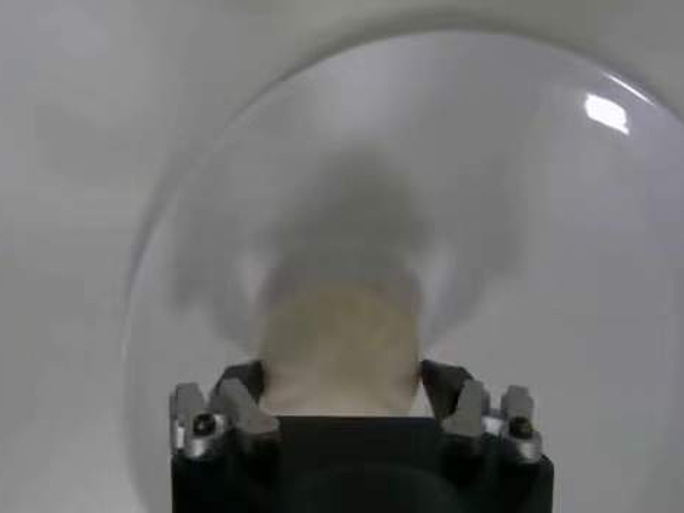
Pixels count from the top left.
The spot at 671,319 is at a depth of 25.3 centimetres.
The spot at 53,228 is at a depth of 22.8 centimetres.
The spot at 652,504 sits 26.0 centimetres from the camera.
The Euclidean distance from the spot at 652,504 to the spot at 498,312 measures 13.5 centimetres.
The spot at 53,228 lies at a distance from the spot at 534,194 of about 24.1 centimetres.
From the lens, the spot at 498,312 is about 25.1 centimetres away.
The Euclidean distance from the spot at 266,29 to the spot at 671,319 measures 25.5 centimetres.
